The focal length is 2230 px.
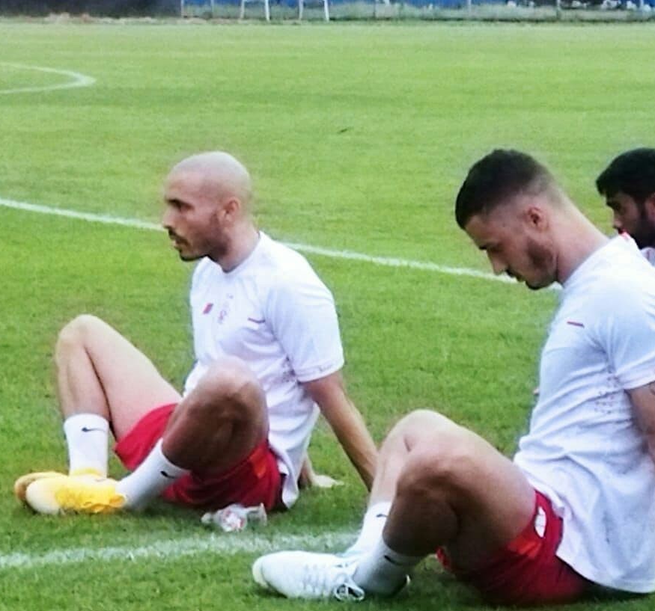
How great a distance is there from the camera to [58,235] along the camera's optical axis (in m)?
11.9

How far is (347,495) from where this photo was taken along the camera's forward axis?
6.45 m

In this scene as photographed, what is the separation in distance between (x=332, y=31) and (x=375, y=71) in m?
11.9

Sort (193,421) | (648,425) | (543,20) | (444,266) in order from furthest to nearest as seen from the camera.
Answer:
(543,20) > (444,266) > (193,421) > (648,425)

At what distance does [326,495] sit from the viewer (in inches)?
254

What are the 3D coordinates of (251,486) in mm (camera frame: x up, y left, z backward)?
(-492, 207, -6065)

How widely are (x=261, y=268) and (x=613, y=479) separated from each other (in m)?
1.50

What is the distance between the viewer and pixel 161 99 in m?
21.2

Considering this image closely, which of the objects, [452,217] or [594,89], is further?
[594,89]

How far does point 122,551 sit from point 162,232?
21.8 ft

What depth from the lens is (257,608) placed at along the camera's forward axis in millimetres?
5102

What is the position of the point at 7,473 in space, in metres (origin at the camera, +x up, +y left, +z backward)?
(-0.50, 0.95, -6.66)

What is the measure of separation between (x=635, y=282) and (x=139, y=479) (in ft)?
5.62

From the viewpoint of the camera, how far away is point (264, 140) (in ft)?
56.8

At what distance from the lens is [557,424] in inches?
201

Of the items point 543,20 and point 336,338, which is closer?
point 336,338

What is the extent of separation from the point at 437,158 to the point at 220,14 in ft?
88.5

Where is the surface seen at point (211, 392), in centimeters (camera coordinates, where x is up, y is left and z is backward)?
(-23, 30, -581)

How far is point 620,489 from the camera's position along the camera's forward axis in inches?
197

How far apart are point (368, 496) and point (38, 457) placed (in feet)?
3.92

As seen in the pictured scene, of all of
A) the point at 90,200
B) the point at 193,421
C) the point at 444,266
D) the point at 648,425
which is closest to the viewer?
the point at 648,425

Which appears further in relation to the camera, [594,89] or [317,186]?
[594,89]

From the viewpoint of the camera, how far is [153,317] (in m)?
9.46
